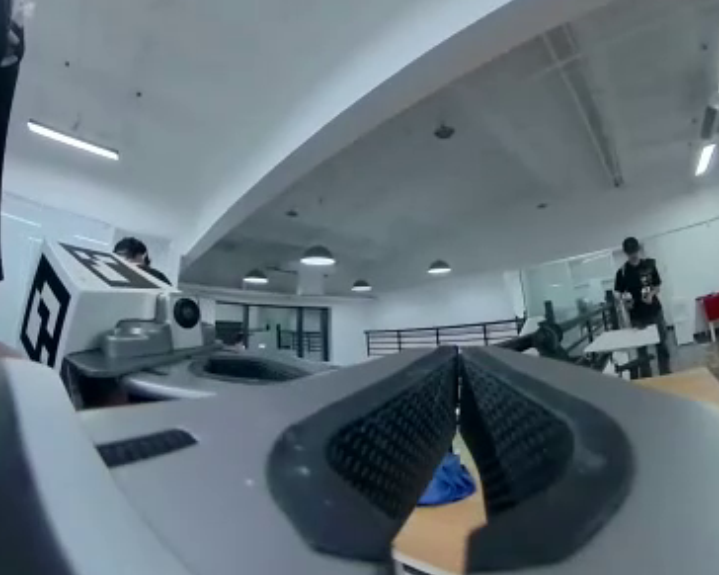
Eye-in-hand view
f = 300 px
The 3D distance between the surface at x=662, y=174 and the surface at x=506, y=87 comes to 4.3 m.
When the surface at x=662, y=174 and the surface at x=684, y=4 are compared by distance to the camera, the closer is the surface at x=684, y=4.
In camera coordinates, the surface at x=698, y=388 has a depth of 0.6 m.
